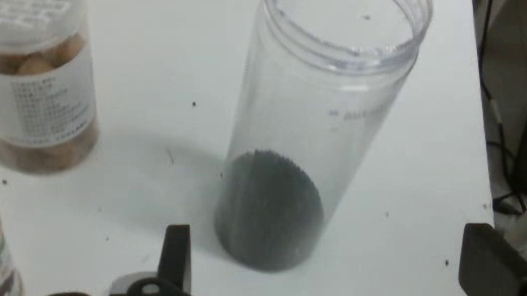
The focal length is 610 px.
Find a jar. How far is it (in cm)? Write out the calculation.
Pixel: (323, 104)
Edge pixels: (242, 82), (378, 128)
Size in the image = √((378 - 242)² + (128 - 82)²) = 144 px
Actual size ≈ 5.9 cm
Distance = focal length · actual size / size in the image = 610 · 5.9 / 144 = 25.0 cm
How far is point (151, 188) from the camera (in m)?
0.375
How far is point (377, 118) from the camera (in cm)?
24.7
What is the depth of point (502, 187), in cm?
106.5
